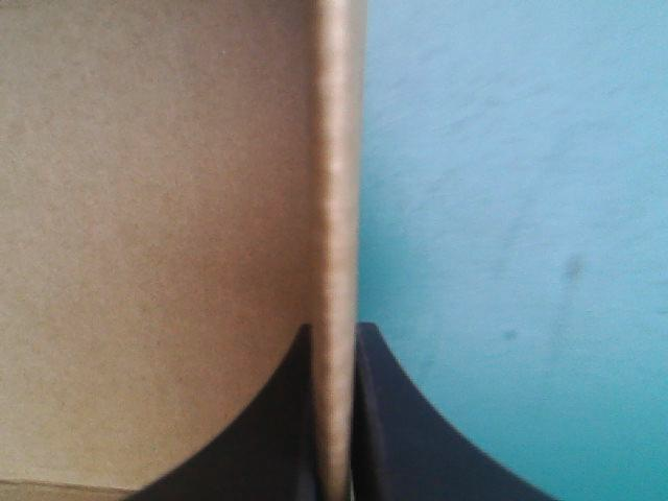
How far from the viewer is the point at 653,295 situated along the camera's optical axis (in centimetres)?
22.8

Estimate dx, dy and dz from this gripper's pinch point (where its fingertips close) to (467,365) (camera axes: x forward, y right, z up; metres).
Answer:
(0.111, 0.059, -0.031)

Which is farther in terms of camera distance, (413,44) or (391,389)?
(413,44)

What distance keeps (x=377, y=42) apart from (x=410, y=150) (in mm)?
46

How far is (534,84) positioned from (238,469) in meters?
0.20

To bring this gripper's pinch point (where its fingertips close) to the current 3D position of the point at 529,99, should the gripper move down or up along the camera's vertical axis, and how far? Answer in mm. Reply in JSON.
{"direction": "up", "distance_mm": 84}

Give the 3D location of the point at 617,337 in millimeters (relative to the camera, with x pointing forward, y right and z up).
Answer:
(231, 127, -50)

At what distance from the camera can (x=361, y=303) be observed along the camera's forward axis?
229 millimetres

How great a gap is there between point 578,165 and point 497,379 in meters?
0.10

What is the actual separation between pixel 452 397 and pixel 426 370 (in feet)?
0.06

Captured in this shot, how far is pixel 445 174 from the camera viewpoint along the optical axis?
0.22 metres

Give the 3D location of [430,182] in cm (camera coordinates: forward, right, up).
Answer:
(22.1, 4.2, 1.9)

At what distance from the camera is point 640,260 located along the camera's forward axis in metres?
0.23

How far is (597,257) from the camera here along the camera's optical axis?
22.6 centimetres

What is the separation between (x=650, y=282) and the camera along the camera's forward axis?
0.23m

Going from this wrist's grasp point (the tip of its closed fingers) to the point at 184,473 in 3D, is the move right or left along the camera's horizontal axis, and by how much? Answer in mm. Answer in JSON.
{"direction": "left", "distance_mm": 20}

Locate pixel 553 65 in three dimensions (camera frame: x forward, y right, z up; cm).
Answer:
(21.1, 9.0, 6.5)

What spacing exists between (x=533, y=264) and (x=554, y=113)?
0.213 ft

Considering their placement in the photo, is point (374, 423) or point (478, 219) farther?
point (478, 219)

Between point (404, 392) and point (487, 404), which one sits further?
point (487, 404)

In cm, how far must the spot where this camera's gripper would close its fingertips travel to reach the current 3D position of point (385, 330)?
11.3

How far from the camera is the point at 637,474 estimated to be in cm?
23.8

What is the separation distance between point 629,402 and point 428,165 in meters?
0.14

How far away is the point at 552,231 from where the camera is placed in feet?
0.74

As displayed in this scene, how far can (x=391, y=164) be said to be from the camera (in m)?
0.22
